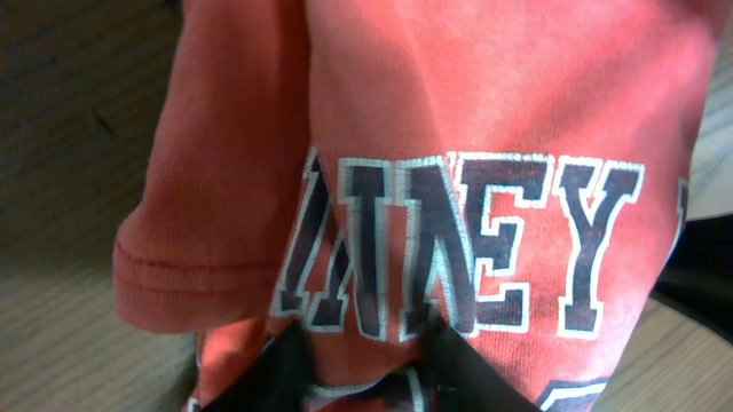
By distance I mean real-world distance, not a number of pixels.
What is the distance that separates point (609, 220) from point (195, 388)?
0.141 metres

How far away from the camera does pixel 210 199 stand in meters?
0.089

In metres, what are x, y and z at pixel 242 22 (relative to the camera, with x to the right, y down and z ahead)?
(-0.030, -0.044, 0.088)

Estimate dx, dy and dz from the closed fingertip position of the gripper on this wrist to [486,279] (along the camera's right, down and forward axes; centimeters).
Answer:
(3.2, -1.4, 0.3)

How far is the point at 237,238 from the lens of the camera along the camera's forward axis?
9.3 cm

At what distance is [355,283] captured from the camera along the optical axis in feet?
0.281

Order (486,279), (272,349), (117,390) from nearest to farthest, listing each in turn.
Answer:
(272,349) < (486,279) < (117,390)

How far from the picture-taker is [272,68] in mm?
92

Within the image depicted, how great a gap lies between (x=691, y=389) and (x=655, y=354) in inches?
2.02

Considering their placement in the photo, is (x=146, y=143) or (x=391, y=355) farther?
(x=146, y=143)

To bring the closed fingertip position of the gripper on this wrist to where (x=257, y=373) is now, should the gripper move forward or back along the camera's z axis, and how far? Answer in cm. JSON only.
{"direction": "back", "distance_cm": 3.1}

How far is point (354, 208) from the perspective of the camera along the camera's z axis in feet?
0.275

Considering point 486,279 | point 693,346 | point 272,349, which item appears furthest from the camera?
point 693,346

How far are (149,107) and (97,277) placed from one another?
0.176 feet

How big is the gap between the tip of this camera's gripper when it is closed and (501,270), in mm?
40

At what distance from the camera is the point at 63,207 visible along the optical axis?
0.104 meters

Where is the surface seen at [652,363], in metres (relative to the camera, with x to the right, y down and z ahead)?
(0.160, 0.089, 0.208)

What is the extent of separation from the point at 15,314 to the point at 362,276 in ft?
0.341

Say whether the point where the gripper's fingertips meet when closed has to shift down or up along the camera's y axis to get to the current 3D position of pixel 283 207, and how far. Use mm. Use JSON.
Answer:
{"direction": "up", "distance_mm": 33}

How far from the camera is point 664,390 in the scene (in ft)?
0.717

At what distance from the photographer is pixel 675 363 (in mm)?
215

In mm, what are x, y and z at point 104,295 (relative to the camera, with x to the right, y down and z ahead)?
(-81, 27, 112)

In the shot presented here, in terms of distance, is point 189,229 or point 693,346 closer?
point 189,229

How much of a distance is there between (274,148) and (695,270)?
0.127 meters

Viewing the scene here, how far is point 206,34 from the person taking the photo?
86 mm

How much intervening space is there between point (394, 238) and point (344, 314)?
21 millimetres

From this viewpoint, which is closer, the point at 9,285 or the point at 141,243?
the point at 141,243
